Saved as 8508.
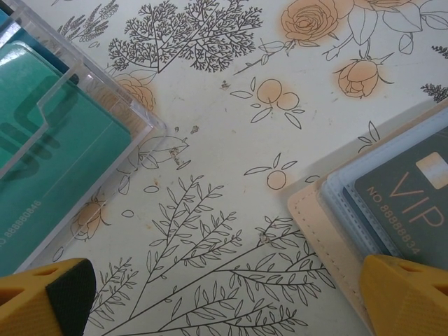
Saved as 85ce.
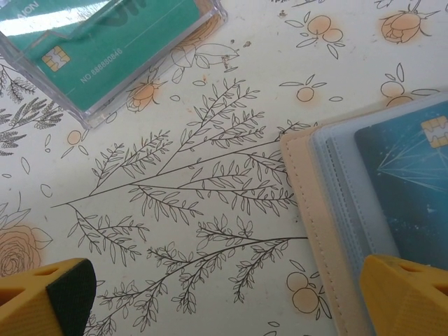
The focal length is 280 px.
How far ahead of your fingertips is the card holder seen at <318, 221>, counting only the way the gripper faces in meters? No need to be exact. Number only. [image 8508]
0.02
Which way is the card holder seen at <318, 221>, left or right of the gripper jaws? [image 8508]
right
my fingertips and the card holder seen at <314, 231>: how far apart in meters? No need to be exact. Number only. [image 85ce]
0.05
